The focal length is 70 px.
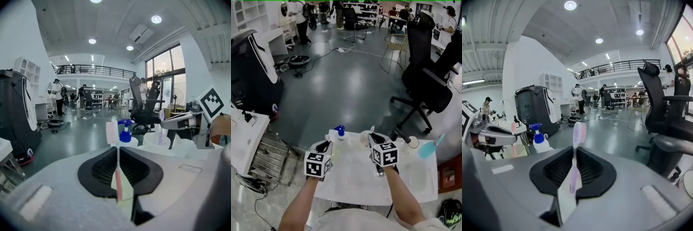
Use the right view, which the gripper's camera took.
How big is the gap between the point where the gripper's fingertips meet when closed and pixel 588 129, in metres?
1.56

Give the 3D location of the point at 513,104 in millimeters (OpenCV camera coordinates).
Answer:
(-1265, -211, 1020)

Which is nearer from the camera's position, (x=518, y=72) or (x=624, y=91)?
(x=518, y=72)

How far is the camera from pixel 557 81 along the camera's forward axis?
8.638 feet

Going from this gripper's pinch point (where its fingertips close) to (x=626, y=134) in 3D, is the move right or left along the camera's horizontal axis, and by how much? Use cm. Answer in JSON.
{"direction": "right", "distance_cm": 98.2}

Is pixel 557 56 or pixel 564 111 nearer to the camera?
pixel 564 111

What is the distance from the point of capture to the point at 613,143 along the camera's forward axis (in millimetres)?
986

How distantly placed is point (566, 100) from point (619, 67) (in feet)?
16.27

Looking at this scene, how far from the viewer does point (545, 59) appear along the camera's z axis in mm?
2186

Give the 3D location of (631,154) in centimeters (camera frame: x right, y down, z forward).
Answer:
(68.3, 50.6, 67.2)

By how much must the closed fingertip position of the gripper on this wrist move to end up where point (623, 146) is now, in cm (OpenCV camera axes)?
(69.8, 41.8, 74.6)

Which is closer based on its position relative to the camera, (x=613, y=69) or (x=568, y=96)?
(x=568, y=96)

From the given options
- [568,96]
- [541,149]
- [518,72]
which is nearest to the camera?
[541,149]

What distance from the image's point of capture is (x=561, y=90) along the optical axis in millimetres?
2887

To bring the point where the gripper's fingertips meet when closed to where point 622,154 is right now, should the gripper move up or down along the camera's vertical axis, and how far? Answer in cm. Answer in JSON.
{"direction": "down", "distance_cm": 45.8}

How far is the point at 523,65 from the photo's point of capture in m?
1.50

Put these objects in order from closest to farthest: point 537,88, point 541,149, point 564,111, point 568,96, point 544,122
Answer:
1. point 541,149
2. point 537,88
3. point 544,122
4. point 564,111
5. point 568,96

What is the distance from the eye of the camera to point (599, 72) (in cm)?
516.7

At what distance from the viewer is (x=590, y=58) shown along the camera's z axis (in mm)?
5194

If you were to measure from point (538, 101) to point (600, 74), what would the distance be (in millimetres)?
5355

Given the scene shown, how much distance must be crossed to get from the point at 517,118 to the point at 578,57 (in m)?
6.93

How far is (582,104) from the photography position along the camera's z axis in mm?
3414

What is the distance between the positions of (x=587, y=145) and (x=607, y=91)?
559.4cm

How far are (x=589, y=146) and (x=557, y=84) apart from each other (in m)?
2.68

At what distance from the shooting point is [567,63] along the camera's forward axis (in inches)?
230.21

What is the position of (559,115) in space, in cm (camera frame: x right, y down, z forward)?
(-66.9, -0.7, 243.4)

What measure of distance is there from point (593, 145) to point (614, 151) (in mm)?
323
